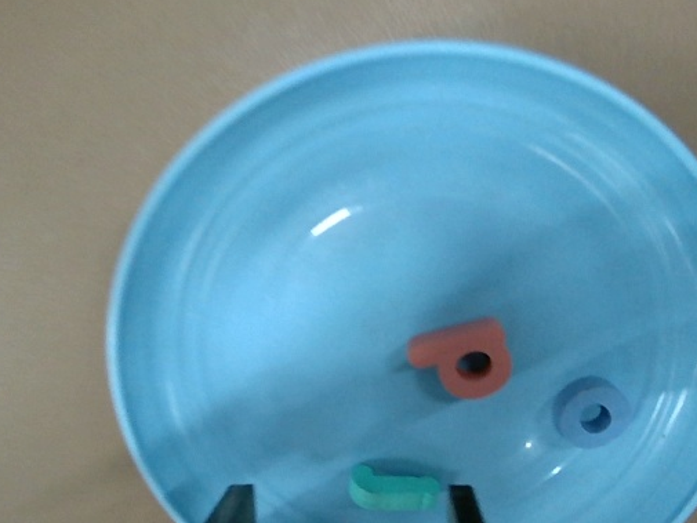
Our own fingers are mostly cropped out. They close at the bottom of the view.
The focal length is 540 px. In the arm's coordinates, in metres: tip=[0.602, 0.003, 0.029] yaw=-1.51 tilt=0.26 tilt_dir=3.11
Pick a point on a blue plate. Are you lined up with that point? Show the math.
Blue plate: pixel (396, 192)
Where the gripper would land: (357, 452)
Gap right in the picture ~ 0.016 m
Gap up in the picture ~ 0.091 m
Picture right, in the arm's axes = (cos(yaw), sin(yaw)) = (cos(-1.51), sin(-1.51)) = (0.061, -0.998)
Picture up, in the arm's axes = (-sin(yaw), cos(yaw)) = (0.998, 0.061)
Move = gap right * picture right + gap up * picture up = 0.016 * (0.061, -0.998) + 0.091 * (0.998, 0.061) = (0.092, -0.010) m
Target = tip + move = (0.602, 0.003) + (0.092, -0.010) = (0.694, -0.007) m
Distance to move = sqrt(0.092**2 + (-0.010)**2) = 0.093 m
Lined up (within 0.02 m)? 0.093 >= 0.02, so no
